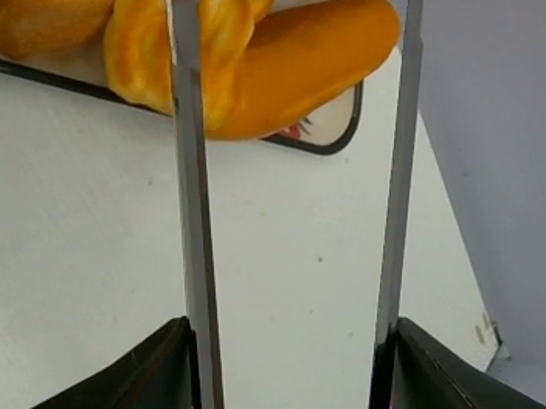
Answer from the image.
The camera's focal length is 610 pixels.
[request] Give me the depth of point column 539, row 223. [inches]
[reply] 23.1
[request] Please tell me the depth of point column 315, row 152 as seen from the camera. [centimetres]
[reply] 44.4
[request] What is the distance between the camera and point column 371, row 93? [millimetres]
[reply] 511
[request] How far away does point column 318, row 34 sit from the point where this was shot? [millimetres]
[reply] 380
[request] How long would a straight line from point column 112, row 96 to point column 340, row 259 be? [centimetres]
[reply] 23.3
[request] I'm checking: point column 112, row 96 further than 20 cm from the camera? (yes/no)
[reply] Yes
